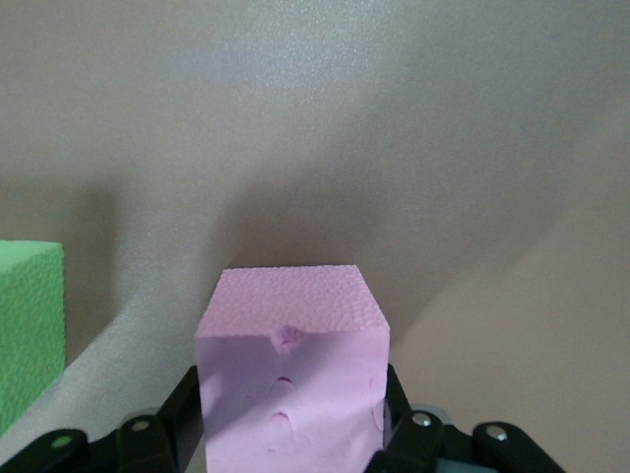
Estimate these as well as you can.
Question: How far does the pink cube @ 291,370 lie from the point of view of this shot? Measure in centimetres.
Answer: 11.6cm

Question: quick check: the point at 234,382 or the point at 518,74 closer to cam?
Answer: the point at 234,382

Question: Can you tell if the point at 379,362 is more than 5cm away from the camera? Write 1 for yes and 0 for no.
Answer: 1

